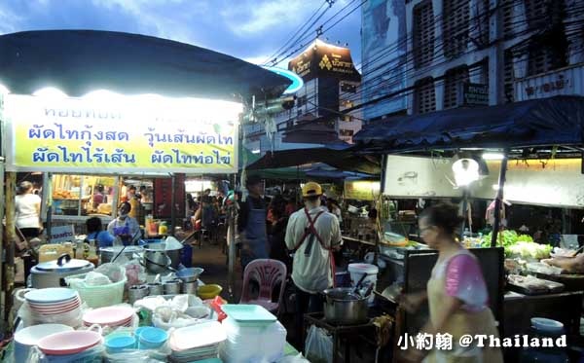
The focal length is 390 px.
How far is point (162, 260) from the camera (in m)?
3.645
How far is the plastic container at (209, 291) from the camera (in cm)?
338.4
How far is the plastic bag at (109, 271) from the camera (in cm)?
304.4
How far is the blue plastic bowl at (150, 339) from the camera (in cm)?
206.4
